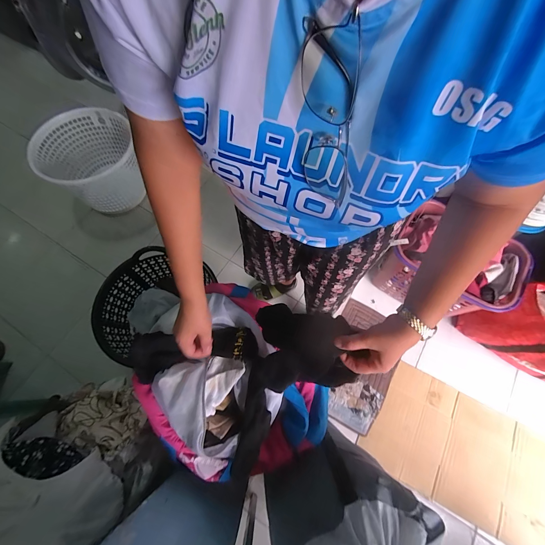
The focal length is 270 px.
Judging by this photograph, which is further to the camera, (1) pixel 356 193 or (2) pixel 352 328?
(2) pixel 352 328

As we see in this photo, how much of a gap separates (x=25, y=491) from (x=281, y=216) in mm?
733

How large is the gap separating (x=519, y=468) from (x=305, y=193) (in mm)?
1494

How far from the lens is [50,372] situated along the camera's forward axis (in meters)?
1.144

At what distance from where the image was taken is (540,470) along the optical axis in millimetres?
1058

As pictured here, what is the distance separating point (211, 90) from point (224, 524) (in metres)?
0.707

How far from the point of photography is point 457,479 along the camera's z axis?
1.058 m

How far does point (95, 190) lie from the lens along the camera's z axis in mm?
1291

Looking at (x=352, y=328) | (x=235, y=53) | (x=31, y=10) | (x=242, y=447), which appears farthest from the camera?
(x=31, y=10)

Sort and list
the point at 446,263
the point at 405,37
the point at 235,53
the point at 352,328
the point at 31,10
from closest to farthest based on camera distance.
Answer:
1. the point at 405,37
2. the point at 235,53
3. the point at 446,263
4. the point at 352,328
5. the point at 31,10

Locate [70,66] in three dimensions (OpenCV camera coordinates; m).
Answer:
(-0.903, -0.919, 1.209)

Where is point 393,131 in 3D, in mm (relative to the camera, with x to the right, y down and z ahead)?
(90, -104, 201)

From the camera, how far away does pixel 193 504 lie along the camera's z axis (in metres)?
0.545

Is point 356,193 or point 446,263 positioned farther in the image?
point 446,263

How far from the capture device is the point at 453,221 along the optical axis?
383 millimetres

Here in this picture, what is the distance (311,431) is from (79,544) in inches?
20.16

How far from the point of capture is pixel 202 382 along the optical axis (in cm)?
55.1

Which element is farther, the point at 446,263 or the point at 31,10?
the point at 31,10

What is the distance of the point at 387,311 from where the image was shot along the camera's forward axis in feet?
4.247

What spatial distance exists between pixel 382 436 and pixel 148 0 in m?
1.352

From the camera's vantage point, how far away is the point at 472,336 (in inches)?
45.03

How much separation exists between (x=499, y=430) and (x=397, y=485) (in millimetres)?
950

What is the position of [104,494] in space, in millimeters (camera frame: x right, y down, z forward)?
(-362, 479, 586)
